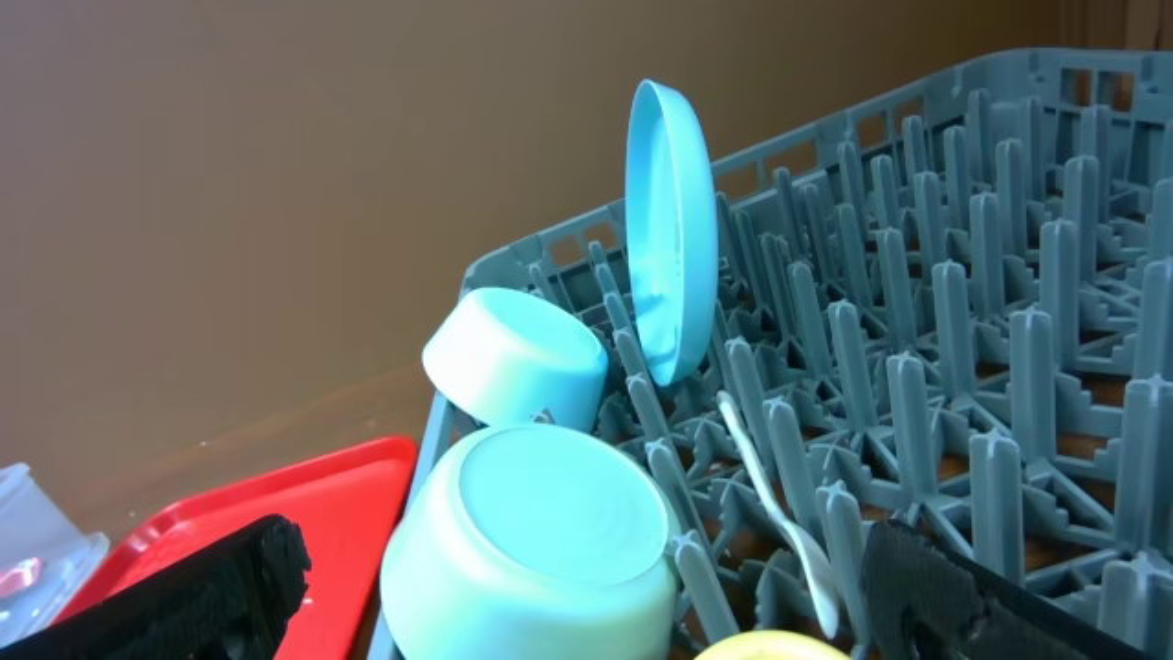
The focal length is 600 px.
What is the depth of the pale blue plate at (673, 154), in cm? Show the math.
Physical size ≈ 15.5 cm
Edges: (661, 87), (682, 376)
Apparent size = sqrt((682 - 661)^2 + (376 - 87)^2) = 290 px
Depth = focal length * physical size / apparent size = 600 * 15.5 / 290 = 32.1 cm
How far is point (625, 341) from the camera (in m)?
0.342
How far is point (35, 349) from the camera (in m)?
0.617
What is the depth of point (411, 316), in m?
0.631
